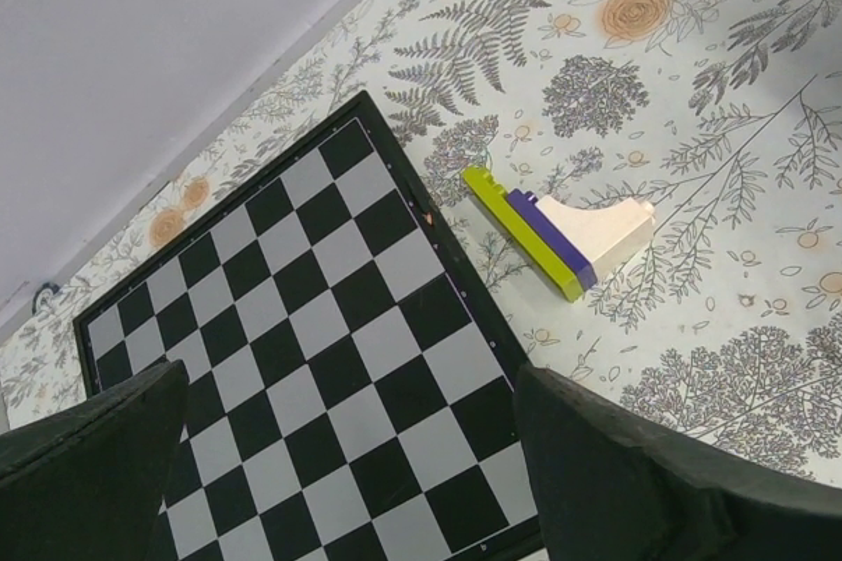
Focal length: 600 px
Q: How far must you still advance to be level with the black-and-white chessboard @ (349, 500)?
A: Looks like 0.056 m.
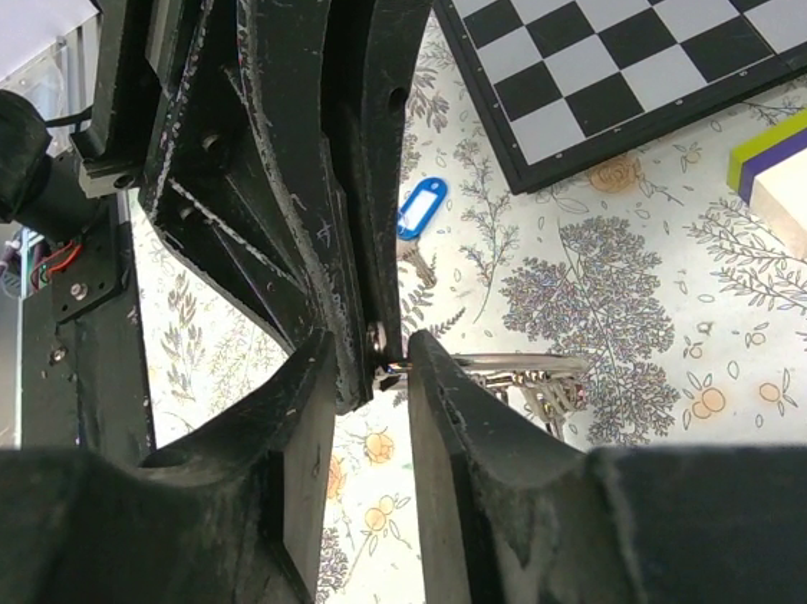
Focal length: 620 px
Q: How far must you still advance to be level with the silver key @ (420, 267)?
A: Looks like 0.173 m.
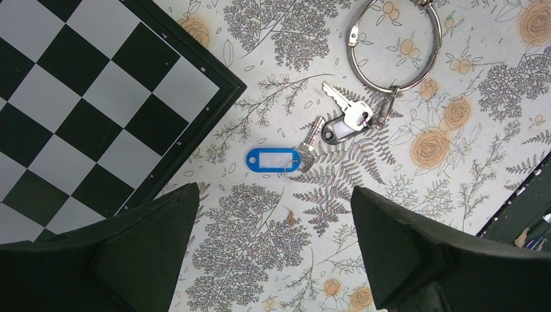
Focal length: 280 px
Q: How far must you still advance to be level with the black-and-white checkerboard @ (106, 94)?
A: Looks like 0.087 m.
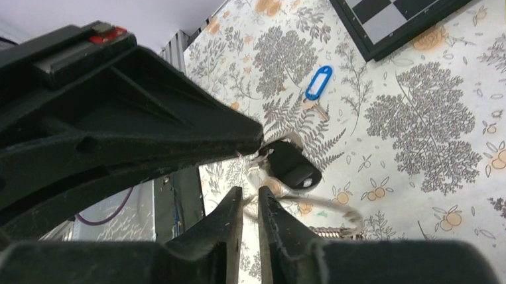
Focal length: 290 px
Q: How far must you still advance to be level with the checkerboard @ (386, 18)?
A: Looks like 0.226 m.
